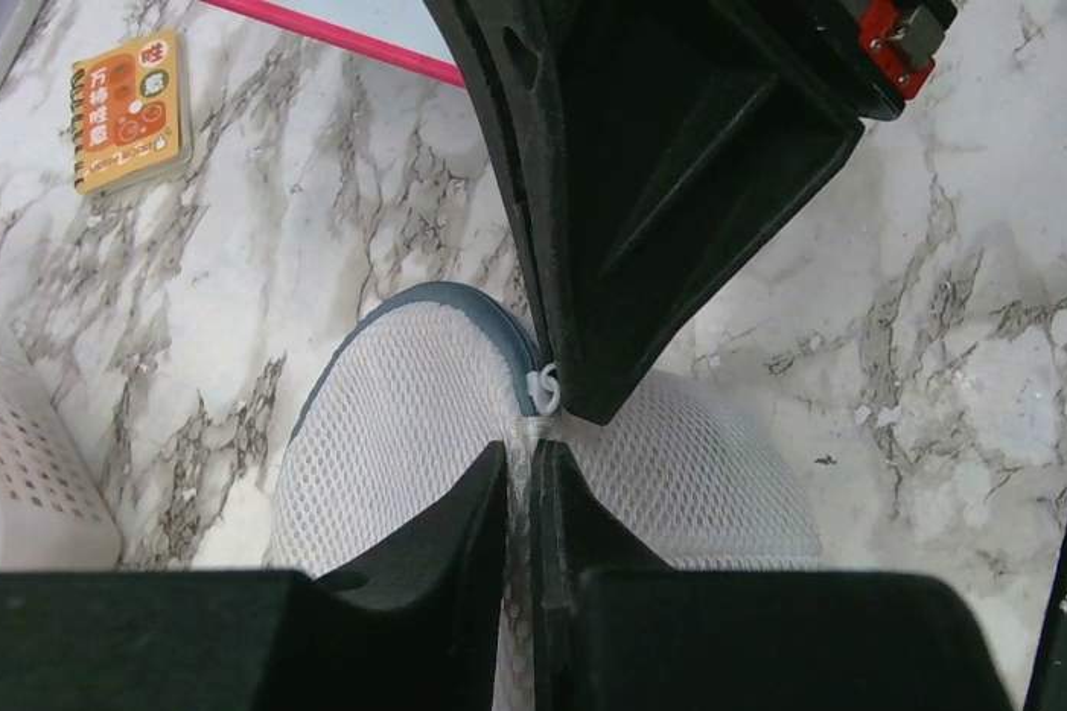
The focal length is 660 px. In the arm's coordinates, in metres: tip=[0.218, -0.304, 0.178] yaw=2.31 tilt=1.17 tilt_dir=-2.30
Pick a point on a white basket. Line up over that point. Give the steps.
White basket: at (40, 521)
Where the gripper would land: (624, 509)
Gap right in the image ≈ -0.259 m
Gap up in the image ≈ -0.005 m
Image right, in the arm's axes = (cos(yaw), sin(yaw)) = (cos(2.31), sin(2.31)) = (-0.674, 0.739)
Image up, in the arm's axes = (-sin(yaw), cos(yaw)) = (-0.739, -0.674)
Move = gap right × image right + gap up × image up = -0.259 × (-0.674, 0.739) + (-0.005) × (-0.739, -0.674) = (0.178, -0.188) m
Target = tip + move = (0.218, -0.304) + (0.178, -0.188) = (0.396, -0.492) m
Length of the move = √(0.178² + (-0.188)²) = 0.259 m
Lined up before moving (within 0.02 m)? 0.259 ≥ 0.02, so no
